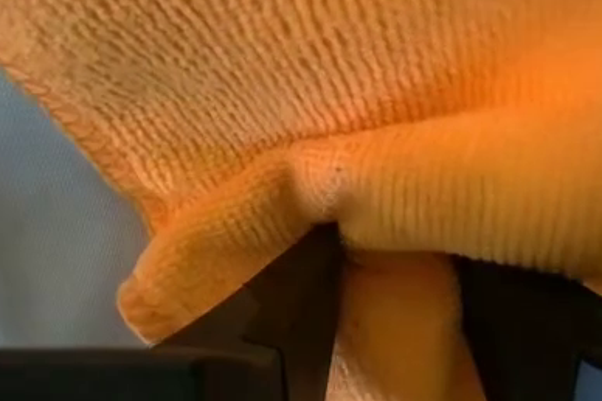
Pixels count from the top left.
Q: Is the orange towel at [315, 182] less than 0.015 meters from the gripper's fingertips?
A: No.
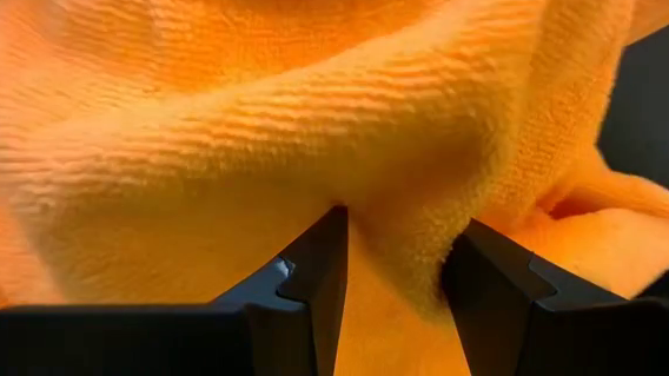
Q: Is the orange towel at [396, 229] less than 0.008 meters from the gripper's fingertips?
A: No.
